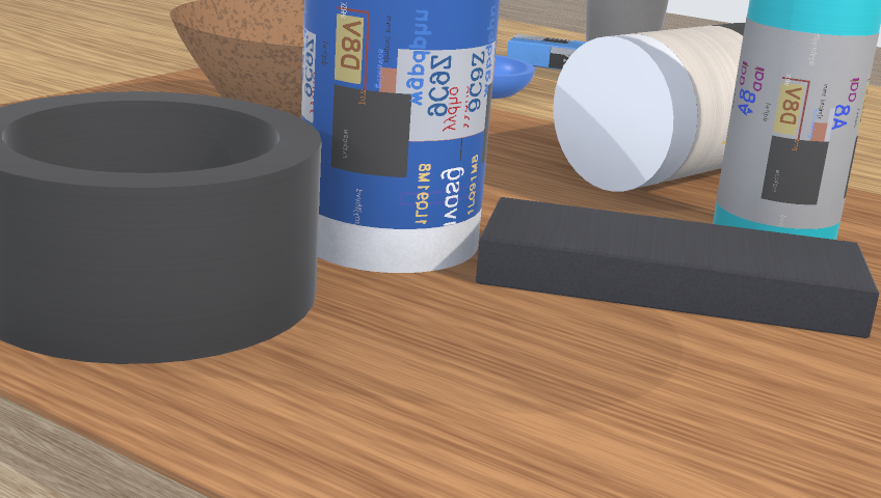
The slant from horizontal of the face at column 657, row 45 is 18°.
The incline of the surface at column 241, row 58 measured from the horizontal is 62°.
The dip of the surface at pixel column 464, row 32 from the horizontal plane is 90°.
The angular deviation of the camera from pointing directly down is 69°.
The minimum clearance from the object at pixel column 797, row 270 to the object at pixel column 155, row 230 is 5.1 centimetres.
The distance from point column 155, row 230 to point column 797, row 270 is 19.2 centimetres.
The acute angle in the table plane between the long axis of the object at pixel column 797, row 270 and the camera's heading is 80°.
